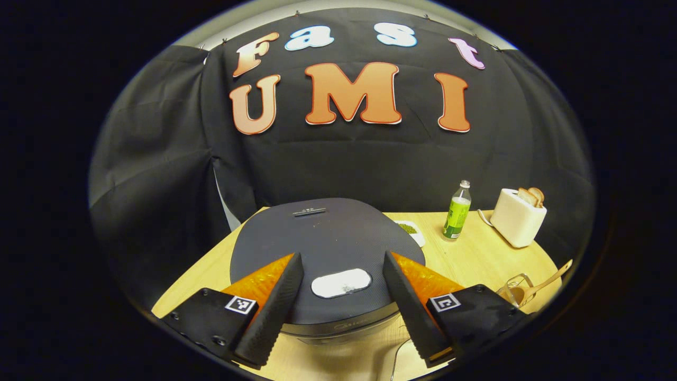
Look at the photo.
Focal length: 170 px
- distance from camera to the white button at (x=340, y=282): 13 cm
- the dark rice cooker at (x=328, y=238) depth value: 20 cm
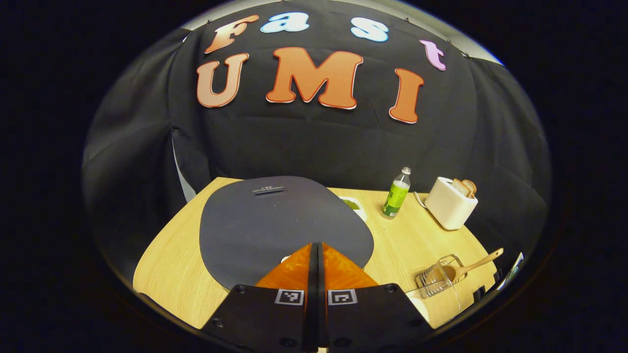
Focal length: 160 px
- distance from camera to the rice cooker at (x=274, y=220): 19 cm
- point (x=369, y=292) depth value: 6 cm
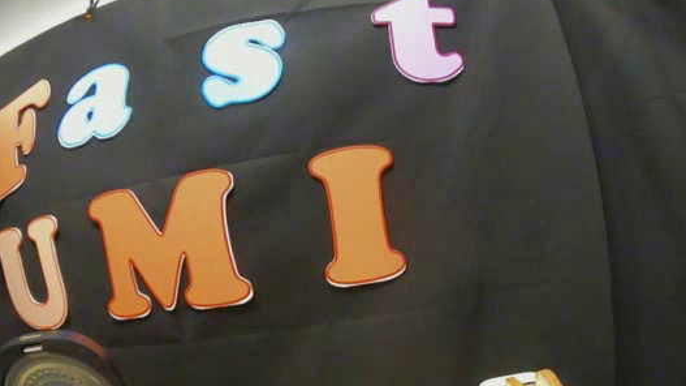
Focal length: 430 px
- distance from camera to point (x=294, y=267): 82 cm
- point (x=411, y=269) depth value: 81 cm
